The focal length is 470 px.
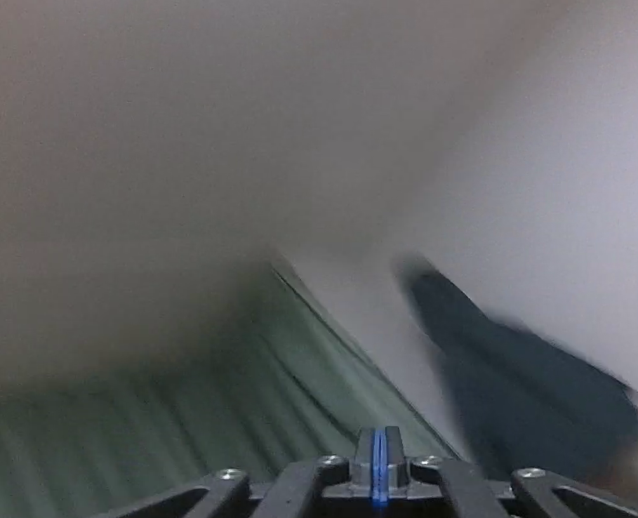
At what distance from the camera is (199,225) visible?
166.2 centimetres

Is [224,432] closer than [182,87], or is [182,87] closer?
[182,87]

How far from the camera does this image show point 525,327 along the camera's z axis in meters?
1.544

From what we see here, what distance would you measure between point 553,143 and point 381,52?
77.4cm

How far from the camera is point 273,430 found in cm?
189.0

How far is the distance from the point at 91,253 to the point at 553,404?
63.06 inches

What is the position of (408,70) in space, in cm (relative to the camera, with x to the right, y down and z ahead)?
(32.3, -74.4, 170.6)

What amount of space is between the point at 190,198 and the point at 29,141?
613 millimetres

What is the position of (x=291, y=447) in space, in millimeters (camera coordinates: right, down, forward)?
(-128, 766, 1817)

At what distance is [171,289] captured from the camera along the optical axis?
1767 mm

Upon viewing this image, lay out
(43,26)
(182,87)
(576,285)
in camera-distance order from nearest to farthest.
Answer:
(43,26) < (182,87) < (576,285)

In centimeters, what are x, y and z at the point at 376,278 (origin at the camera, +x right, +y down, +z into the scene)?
(26.3, 9.1, 213.9)

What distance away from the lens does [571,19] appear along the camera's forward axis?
1.685 meters

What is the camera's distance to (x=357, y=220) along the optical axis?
85.16 inches

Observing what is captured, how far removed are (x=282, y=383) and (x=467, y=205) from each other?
1.067 metres

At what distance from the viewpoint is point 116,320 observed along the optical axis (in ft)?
5.550

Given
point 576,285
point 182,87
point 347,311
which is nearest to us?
point 182,87

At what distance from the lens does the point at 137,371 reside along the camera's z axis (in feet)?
6.354

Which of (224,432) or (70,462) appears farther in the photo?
(224,432)

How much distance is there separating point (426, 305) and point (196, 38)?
1.251 metres

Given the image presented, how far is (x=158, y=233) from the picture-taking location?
1.574 meters

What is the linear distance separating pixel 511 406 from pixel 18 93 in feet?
5.628

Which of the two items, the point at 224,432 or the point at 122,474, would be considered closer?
the point at 122,474
